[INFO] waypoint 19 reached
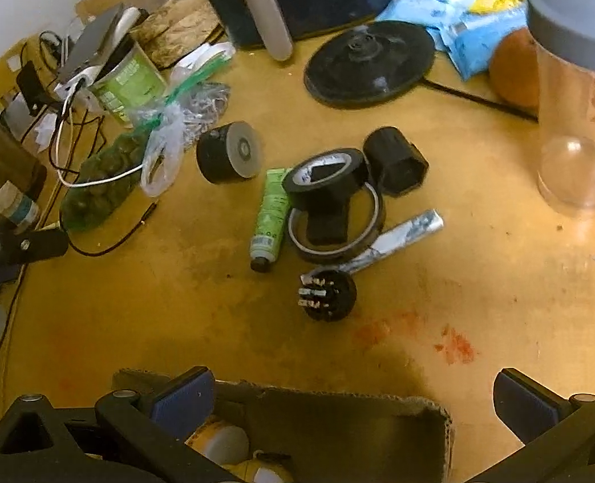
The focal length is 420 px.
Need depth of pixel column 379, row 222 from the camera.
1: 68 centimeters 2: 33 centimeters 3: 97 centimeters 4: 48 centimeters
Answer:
2: 33 centimeters
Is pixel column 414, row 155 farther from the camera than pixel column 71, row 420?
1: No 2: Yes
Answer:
2: Yes
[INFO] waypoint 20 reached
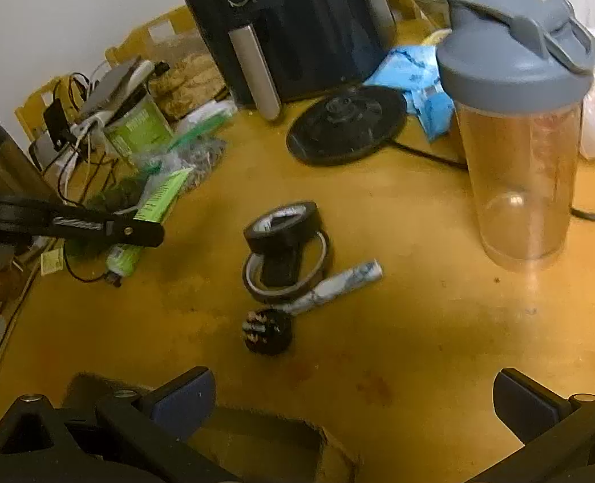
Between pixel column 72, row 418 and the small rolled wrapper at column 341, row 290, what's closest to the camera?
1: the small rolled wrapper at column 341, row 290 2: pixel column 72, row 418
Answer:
2: pixel column 72, row 418
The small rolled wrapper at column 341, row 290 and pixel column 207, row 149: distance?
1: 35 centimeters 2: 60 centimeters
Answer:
1: 35 centimeters
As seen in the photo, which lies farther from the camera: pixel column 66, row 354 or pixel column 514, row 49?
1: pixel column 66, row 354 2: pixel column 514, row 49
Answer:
1: pixel column 66, row 354
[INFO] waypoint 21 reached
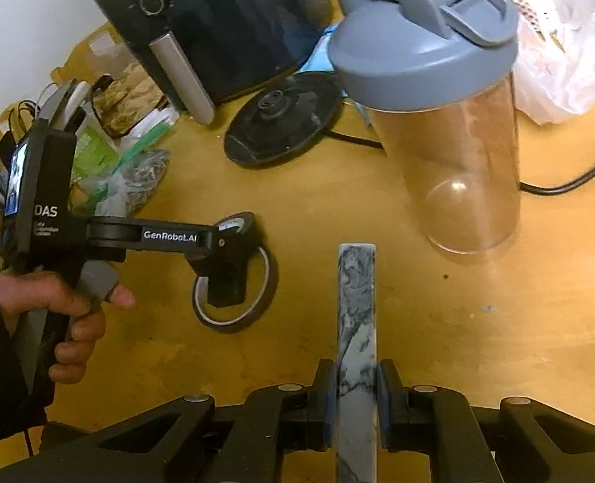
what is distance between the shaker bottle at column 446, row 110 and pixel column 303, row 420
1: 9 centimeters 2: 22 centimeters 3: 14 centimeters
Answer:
3: 14 centimeters
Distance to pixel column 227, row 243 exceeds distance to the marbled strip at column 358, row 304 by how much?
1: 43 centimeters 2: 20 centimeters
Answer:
2: 20 centimeters
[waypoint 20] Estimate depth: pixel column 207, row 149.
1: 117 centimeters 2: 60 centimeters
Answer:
2: 60 centimeters
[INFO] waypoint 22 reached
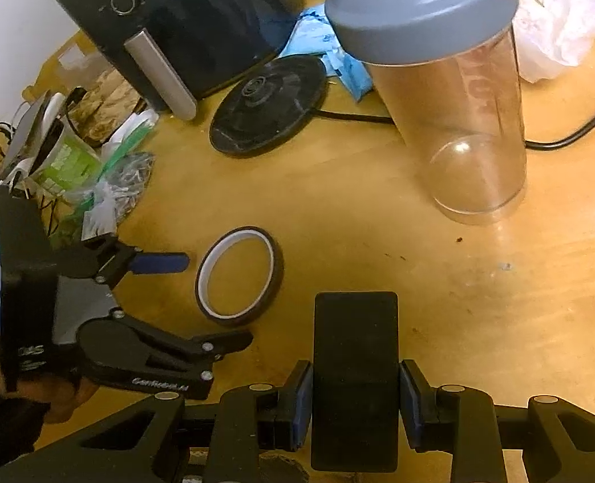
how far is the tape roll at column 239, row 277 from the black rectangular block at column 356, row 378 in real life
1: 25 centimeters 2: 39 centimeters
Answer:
1: 25 centimeters
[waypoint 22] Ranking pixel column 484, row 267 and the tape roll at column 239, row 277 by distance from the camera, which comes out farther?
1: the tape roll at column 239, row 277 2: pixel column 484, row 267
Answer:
1: the tape roll at column 239, row 277
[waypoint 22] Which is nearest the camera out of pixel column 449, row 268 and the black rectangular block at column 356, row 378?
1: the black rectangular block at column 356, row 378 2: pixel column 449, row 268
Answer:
1: the black rectangular block at column 356, row 378
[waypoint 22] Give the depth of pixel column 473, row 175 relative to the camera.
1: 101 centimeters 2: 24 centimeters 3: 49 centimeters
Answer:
2: 24 centimeters
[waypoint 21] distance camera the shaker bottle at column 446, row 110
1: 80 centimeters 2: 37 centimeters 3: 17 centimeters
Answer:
3: 17 centimeters
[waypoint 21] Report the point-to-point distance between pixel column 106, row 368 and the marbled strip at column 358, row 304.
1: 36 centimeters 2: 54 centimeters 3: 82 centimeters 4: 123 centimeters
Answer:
1: 36 centimeters
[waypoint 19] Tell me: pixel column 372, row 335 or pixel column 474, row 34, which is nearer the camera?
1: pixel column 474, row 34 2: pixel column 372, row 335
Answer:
2: pixel column 372, row 335
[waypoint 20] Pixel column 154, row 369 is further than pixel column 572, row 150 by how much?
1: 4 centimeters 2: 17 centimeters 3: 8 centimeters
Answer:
2: 17 centimeters
